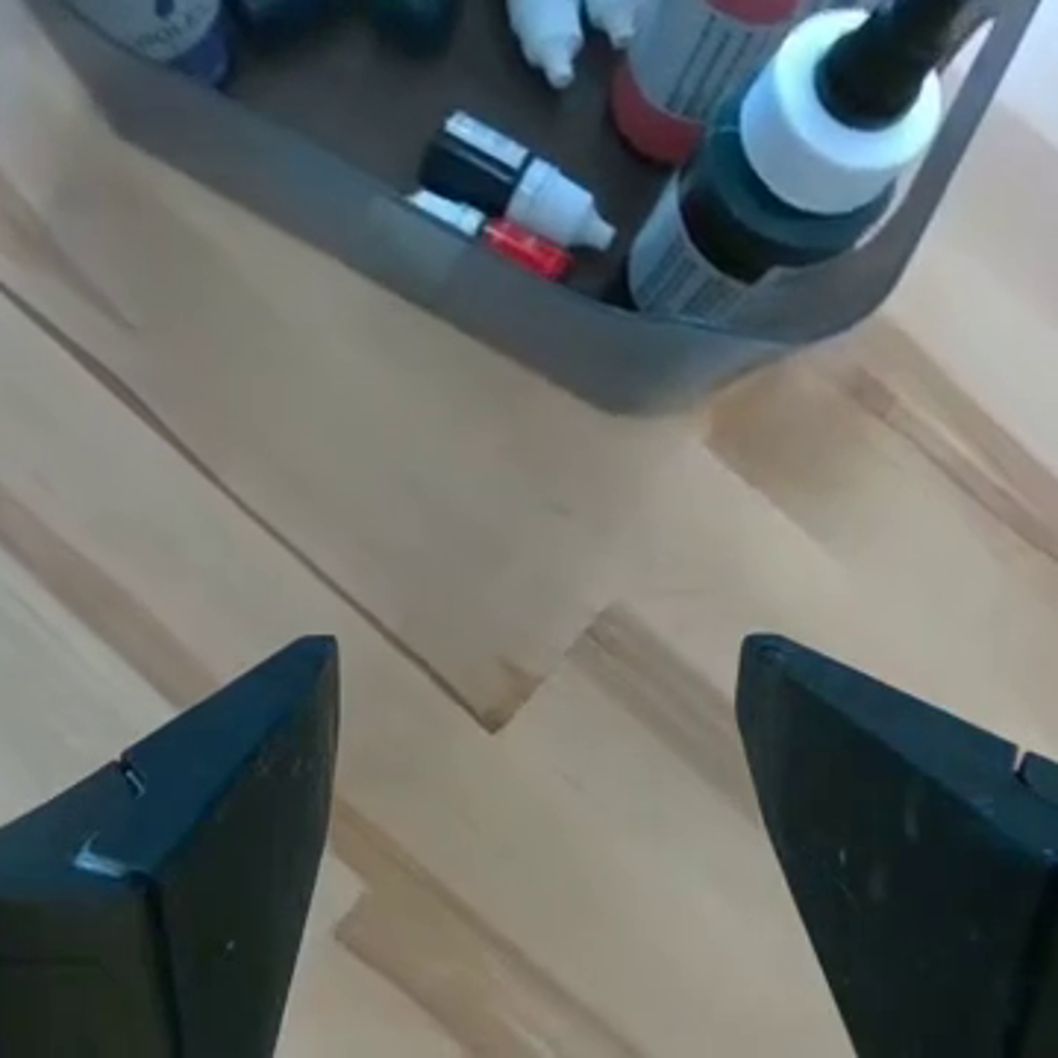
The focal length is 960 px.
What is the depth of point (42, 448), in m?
0.229
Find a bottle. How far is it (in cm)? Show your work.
Location: (480, 166)
Edges: (433, 143), (614, 234)
Span in pixels = sqrt((614 - 433)**2 + (234 - 143)**2) = 203 px
True span ~ 5.0 cm
Distance from the camera = focal length * true span / span in pixels = 960 * 5.0 / 203 = 23.6 cm
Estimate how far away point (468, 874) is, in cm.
22.0
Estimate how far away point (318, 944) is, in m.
0.215
